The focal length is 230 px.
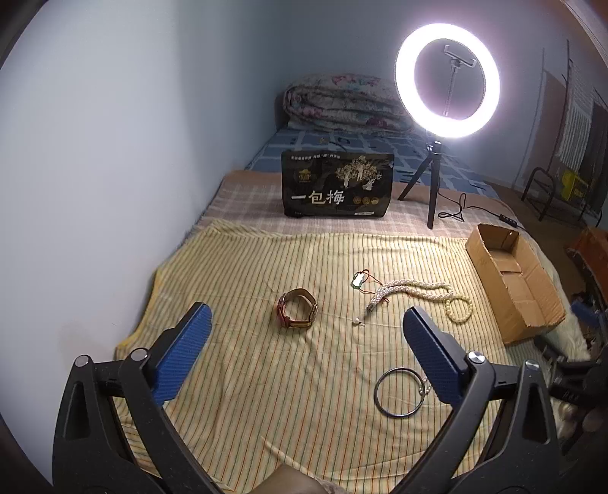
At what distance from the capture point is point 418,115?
38.4cm

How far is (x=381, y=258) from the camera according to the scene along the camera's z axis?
0.42m

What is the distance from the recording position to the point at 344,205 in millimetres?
499

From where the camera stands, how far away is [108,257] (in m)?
0.24

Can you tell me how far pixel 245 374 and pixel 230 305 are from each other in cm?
11.2

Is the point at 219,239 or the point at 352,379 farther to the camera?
the point at 219,239

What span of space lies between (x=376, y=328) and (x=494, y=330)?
22.7cm

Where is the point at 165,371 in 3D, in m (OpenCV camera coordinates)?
(-0.049, 0.046, 0.062)

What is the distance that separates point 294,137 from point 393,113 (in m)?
0.54

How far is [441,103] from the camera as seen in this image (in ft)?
1.20

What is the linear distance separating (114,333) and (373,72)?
171.3 centimetres

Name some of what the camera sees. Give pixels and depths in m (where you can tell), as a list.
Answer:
- dark bangle (398,392)
- yellow striped cloth (243,380): 0.247 m
- black printed bag (336,186): 0.479 m
- pale bead bracelet (461,311)
- clothes rack (570,125)
- tripod (434,166): 0.459 m

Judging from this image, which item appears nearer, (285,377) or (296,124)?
(285,377)

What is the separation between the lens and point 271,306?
335 mm

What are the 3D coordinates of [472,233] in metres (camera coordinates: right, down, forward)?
(0.359, -0.013, 0.406)

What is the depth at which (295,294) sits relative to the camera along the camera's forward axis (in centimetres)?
34.2

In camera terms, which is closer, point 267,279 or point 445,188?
point 267,279

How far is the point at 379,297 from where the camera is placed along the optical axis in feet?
1.13
